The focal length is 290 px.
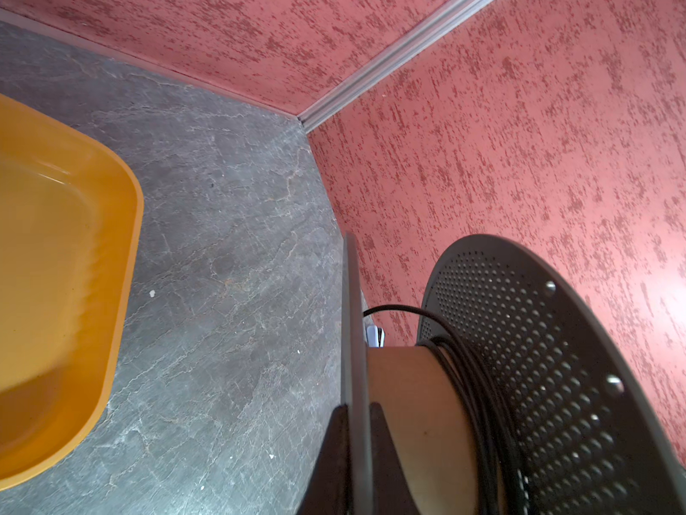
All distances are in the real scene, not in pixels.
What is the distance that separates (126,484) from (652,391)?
0.843 metres

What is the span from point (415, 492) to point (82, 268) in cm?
33.6

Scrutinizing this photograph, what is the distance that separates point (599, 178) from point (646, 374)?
1.202 ft

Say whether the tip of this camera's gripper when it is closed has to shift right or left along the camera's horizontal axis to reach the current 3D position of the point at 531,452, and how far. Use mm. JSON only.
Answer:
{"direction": "right", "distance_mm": 60}

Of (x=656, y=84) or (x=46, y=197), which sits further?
(x=656, y=84)

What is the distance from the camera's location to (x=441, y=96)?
61.5 centimetres

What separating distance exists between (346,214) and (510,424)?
2.269 ft

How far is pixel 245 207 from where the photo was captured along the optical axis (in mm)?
483

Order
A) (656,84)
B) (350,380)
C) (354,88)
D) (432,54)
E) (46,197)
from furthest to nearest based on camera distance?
(354,88) → (432,54) → (656,84) → (46,197) → (350,380)

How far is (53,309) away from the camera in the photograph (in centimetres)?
26.2

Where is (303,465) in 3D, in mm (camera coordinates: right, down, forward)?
(-57, 284, 429)

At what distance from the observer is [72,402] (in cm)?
23.3

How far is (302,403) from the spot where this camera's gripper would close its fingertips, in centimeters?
40.7

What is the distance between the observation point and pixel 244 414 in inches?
14.91

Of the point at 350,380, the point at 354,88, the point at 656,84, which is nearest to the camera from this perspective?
the point at 350,380

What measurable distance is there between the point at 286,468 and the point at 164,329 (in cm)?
24.1

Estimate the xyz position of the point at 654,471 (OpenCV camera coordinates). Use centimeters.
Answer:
(6.6, 4.2, 5.9)

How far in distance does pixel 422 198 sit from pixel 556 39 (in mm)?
356

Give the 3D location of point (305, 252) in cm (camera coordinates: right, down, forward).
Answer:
(-7.2, -0.8, 58.1)

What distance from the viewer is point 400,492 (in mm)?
61

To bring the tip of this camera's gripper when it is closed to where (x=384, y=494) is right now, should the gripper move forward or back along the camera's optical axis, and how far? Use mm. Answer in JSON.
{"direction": "back", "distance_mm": 33}

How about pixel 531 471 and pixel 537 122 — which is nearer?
pixel 531 471

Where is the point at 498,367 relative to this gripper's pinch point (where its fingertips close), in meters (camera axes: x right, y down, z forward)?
(0.059, -0.009, 0.020)

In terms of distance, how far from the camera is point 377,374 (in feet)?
0.407

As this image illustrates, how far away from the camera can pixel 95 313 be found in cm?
26.2

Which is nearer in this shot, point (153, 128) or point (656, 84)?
point (153, 128)

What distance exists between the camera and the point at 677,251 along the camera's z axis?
48.4cm
